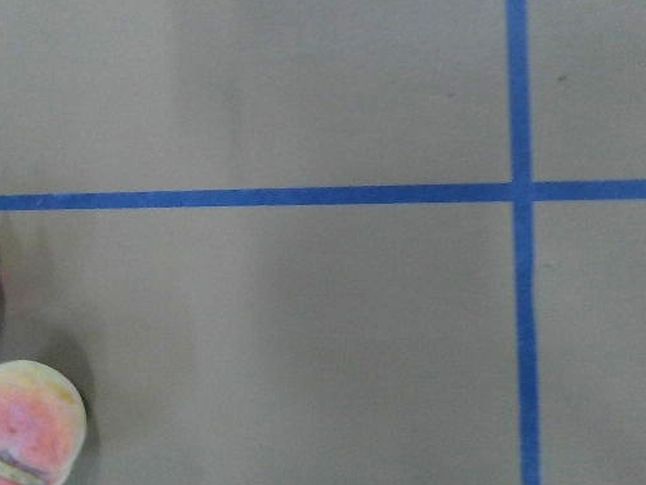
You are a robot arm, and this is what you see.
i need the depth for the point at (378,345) 33.7 cm.
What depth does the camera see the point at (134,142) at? 35.8 cm.
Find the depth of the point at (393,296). 33.3 cm.
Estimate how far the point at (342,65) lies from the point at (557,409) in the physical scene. 21.8 cm.
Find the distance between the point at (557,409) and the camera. 32.0 cm.
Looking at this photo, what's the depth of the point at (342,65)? 32.6 cm.
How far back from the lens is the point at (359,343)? 33.9 cm.
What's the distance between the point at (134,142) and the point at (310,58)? 11.9 cm.
